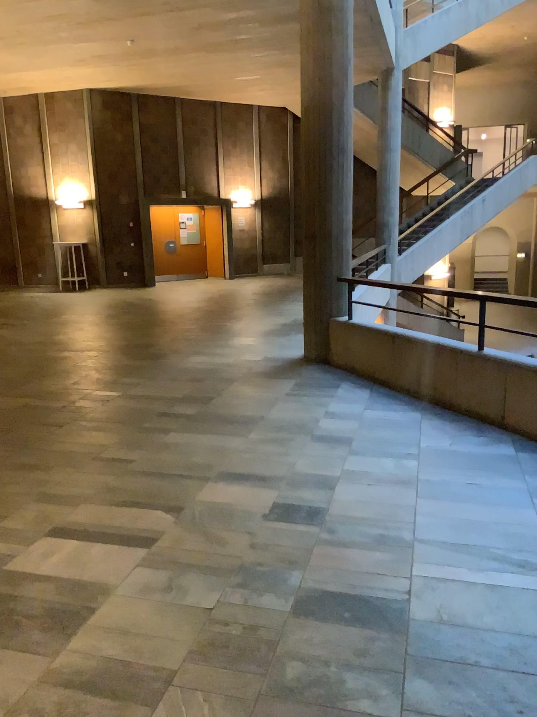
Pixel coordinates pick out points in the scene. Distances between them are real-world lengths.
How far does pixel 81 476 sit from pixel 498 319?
3214 millimetres

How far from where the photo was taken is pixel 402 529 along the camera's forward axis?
2.93 meters

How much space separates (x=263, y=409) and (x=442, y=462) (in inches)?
65.2

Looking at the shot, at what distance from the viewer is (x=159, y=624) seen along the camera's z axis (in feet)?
7.49

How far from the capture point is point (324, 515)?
3113 mm

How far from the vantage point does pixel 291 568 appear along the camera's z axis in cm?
264

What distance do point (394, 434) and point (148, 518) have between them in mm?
1927

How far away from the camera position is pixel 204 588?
2.51 meters

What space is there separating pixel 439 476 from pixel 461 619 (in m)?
1.32

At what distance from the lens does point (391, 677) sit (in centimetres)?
199

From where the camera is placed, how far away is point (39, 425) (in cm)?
462

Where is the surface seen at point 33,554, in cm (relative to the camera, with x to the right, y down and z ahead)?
(-110, 96, 280)

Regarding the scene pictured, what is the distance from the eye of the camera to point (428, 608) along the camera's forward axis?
2.33 metres

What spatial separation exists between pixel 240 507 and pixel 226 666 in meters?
1.21

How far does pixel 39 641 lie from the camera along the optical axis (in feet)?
7.24

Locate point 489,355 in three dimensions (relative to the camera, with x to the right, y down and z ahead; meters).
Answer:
(1.64, 0.04, 4.39)

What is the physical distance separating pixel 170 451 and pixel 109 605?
169cm

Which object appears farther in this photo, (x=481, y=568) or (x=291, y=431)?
(x=291, y=431)

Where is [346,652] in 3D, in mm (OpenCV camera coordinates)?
(282, 1069, 2109)
